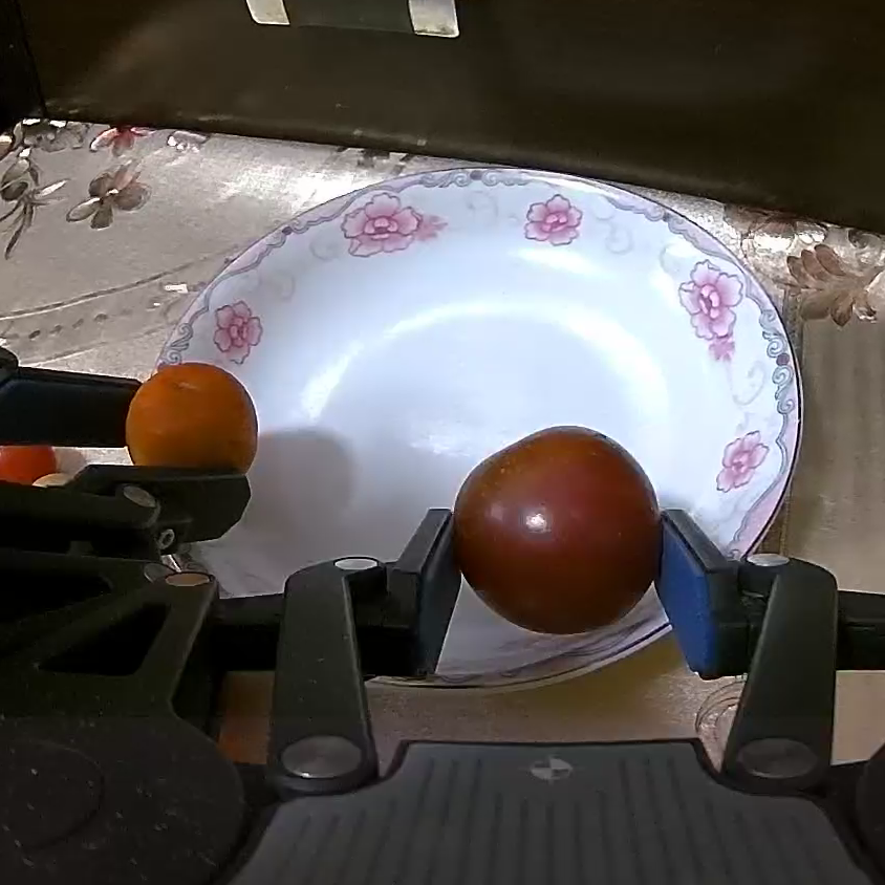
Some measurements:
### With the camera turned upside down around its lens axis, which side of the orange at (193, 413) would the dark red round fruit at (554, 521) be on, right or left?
Left

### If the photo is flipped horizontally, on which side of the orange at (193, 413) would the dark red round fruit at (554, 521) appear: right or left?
Left

